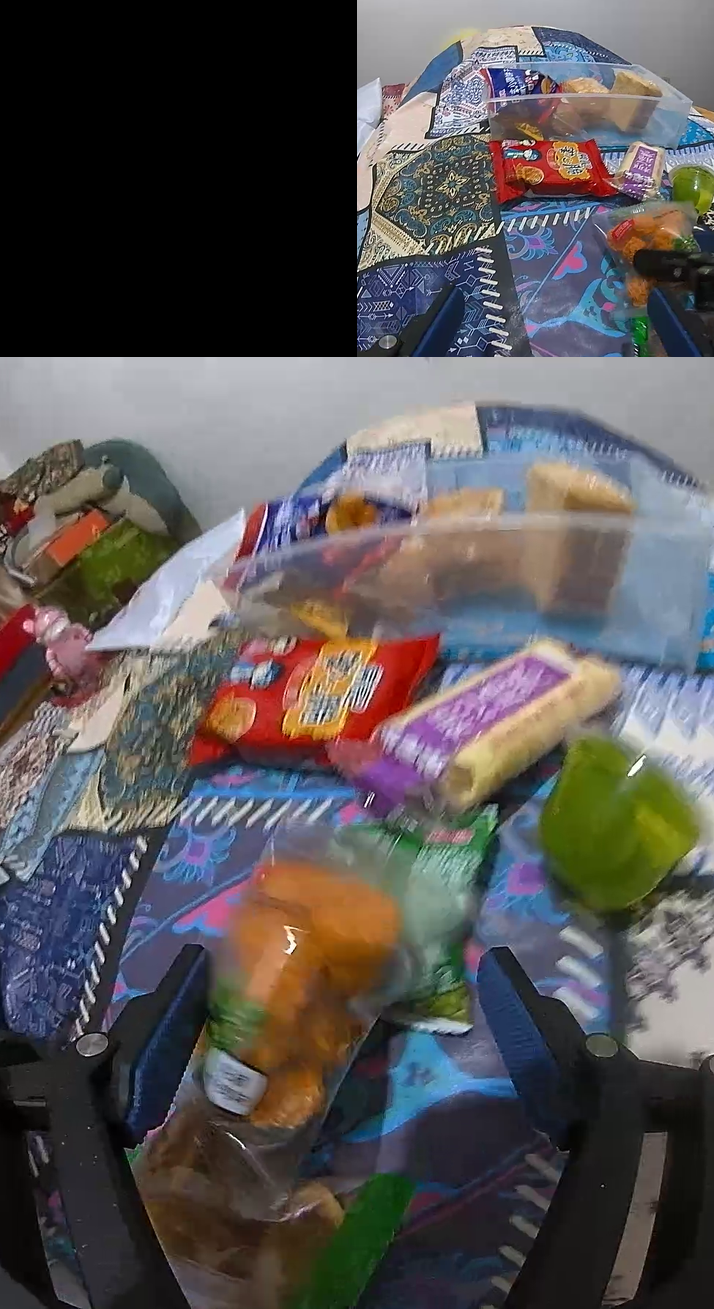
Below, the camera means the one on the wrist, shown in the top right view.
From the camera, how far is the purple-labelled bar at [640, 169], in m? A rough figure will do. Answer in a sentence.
The purple-labelled bar at [640, 169] has a depth from the camera of 0.24 m.
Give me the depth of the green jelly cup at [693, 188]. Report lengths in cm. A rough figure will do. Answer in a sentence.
Relative to the camera, the green jelly cup at [693, 188] sits at a depth of 23 cm.
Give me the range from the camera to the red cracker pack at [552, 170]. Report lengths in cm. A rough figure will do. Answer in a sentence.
Looking through the camera, the red cracker pack at [552, 170] is about 25 cm away.
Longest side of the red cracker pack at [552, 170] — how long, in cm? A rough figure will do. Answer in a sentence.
The real-world length of the red cracker pack at [552, 170] comes to approximately 11 cm.
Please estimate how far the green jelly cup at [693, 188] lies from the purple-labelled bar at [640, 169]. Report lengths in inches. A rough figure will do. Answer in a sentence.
The green jelly cup at [693, 188] and the purple-labelled bar at [640, 169] are 2 in apart.
